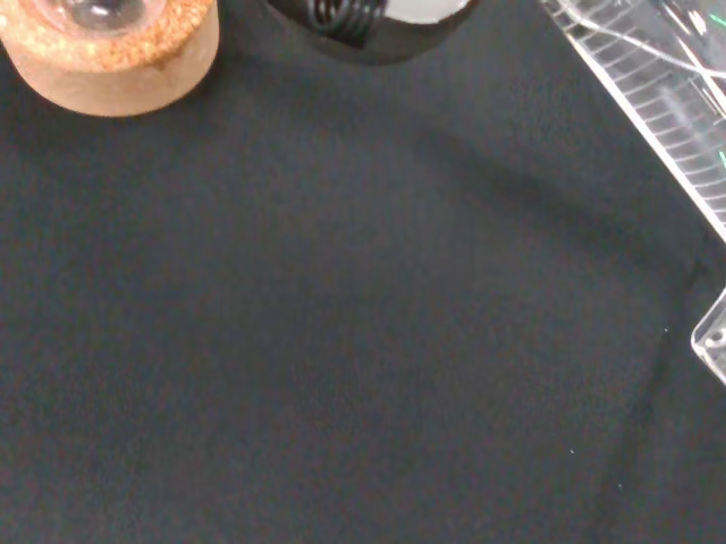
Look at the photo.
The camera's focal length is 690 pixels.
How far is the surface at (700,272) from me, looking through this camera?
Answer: 277 millimetres
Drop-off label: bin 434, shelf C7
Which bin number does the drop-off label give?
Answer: Bin 434
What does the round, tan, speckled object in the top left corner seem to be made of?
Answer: Cork
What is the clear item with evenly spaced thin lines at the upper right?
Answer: It is a transparent plastic object with a ribbed or slotted pattern, partly out of view.
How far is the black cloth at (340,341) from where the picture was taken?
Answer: 244 millimetres
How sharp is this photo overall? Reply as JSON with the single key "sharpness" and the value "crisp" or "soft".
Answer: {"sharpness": "soft"}
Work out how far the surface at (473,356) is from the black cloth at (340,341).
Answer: 48 millimetres
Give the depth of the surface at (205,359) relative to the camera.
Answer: 234 millimetres
